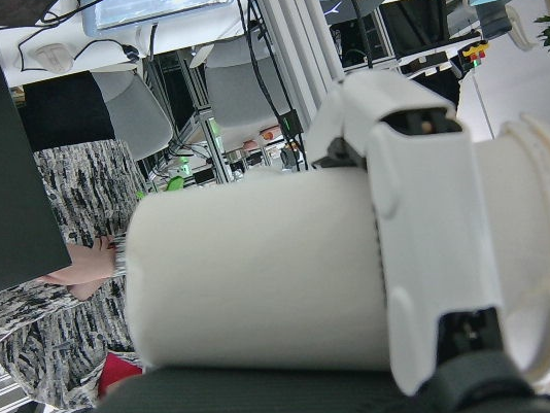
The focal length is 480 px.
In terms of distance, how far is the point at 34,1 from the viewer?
2.064 feet

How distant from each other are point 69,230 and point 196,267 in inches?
43.93

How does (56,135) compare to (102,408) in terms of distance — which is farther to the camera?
(56,135)

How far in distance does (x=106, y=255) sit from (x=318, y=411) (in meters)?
1.099

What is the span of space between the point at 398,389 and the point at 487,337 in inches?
1.16

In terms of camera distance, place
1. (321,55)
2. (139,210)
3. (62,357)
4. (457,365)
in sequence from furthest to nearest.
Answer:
1. (62,357)
2. (321,55)
3. (139,210)
4. (457,365)

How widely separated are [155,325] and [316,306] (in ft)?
0.122

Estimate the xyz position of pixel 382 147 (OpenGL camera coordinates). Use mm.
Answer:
(19, 10, -85)

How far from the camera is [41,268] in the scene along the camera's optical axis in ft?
1.867

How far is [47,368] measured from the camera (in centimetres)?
108.1

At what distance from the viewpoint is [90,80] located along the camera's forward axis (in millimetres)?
1240

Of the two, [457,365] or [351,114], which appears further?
[351,114]

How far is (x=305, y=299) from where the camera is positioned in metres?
0.099

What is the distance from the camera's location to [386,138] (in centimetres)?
8.5

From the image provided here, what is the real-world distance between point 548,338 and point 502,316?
29 millimetres

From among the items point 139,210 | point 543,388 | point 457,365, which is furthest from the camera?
point 139,210

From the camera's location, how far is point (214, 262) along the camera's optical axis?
0.345ft

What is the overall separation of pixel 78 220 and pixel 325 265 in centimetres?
113.4

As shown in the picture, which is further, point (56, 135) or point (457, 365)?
point (56, 135)

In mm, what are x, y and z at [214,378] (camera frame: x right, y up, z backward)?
(-13, -37, -104)

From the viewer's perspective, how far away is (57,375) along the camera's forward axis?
42.76 inches

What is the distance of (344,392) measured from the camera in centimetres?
9.6

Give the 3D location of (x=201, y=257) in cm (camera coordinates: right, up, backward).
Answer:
(-1.6, -1.1, -10.6)
